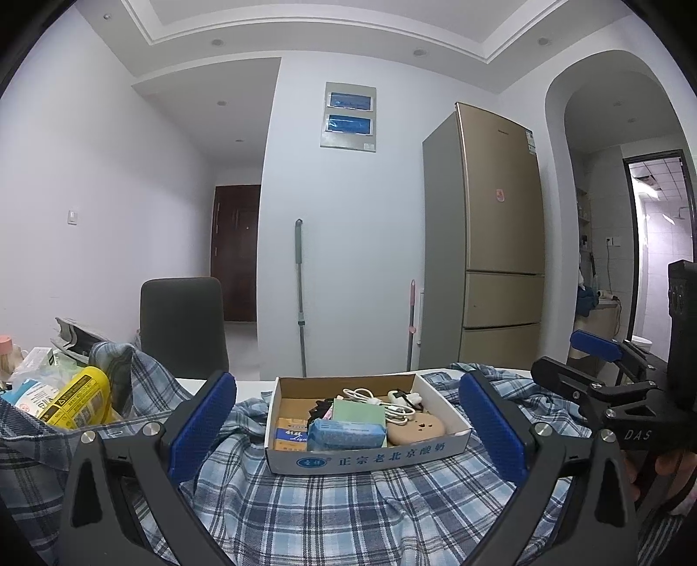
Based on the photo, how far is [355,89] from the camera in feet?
4.420

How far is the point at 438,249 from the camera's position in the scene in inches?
53.08

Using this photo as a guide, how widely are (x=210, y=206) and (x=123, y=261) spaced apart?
7.451 feet

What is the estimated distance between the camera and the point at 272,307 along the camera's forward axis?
1.433 metres

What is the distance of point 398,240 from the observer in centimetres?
150.3

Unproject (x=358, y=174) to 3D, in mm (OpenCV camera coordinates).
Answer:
(61, -688, 1431)

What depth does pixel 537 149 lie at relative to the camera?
1.259m

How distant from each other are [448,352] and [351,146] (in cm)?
125.0

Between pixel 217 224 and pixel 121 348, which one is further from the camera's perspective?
pixel 217 224

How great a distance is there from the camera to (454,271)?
1178mm

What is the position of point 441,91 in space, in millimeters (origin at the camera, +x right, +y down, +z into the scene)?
(670, -1465, 1436)

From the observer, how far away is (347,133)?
1387 millimetres

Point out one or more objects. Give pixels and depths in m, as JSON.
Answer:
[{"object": "shirt", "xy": [349, 501], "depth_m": 0.209}, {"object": "box", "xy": [370, 455], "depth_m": 0.248}]

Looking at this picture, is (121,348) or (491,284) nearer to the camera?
(121,348)

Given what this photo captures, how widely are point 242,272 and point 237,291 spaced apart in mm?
301

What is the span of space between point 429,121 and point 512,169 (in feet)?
2.389

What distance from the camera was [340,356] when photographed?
1.520 metres

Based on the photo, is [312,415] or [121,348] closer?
[121,348]
